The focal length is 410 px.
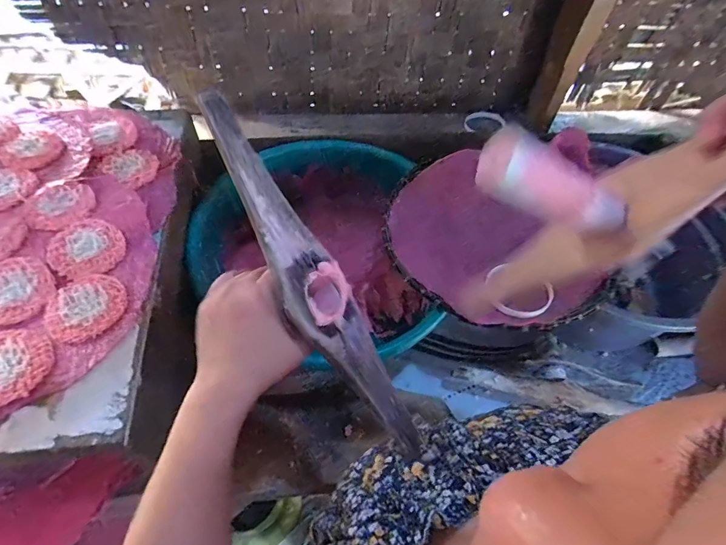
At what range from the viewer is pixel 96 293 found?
1.502 ft

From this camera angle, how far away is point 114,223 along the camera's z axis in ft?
1.673

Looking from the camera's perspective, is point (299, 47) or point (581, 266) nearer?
point (581, 266)

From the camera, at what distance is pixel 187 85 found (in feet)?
2.782

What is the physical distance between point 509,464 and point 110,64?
3.819ft

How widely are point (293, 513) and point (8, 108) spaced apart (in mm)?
1079

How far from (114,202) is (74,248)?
0.080 metres

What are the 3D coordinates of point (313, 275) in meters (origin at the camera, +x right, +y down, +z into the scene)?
(-0.035, 0.002, 0.288)

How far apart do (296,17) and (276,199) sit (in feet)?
2.079

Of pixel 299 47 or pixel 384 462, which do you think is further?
pixel 299 47

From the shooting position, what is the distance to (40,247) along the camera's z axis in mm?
483

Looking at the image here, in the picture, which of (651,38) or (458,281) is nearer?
(458,281)

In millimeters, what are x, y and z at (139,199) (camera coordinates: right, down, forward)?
(-298, -97, 543)

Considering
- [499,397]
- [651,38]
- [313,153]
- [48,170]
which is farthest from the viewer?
[651,38]

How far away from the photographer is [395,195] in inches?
26.80

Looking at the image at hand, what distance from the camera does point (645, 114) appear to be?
1.000 m

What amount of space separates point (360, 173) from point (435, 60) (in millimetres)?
331

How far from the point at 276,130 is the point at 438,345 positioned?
0.553 meters

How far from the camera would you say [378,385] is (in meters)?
0.321

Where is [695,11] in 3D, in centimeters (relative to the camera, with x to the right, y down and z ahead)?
(66.1, -51.8, 80.8)

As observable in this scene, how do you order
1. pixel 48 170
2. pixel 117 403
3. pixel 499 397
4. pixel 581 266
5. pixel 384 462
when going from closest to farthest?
pixel 581 266, pixel 384 462, pixel 117 403, pixel 48 170, pixel 499 397

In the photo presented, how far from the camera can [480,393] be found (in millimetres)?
662

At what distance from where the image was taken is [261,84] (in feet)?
2.806
